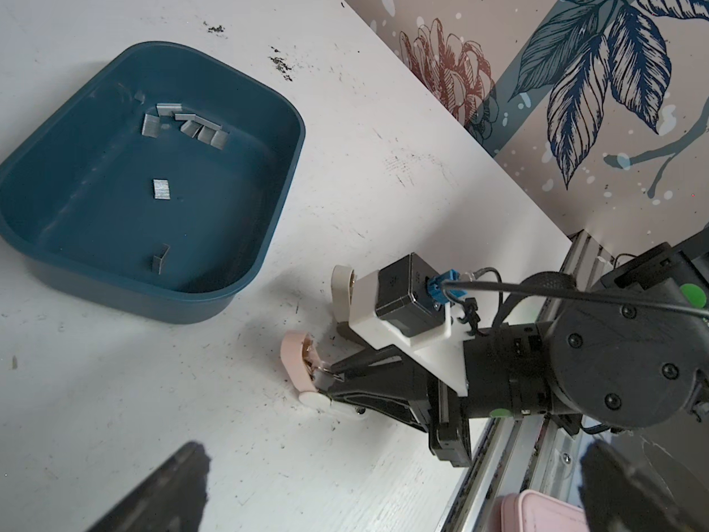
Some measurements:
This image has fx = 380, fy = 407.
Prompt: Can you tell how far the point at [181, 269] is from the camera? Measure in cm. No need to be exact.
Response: roughly 34 cm

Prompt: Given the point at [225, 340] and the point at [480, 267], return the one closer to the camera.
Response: the point at [225, 340]

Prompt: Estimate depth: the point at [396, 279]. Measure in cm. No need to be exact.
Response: roughly 20 cm

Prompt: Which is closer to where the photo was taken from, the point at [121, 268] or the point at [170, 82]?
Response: the point at [121, 268]

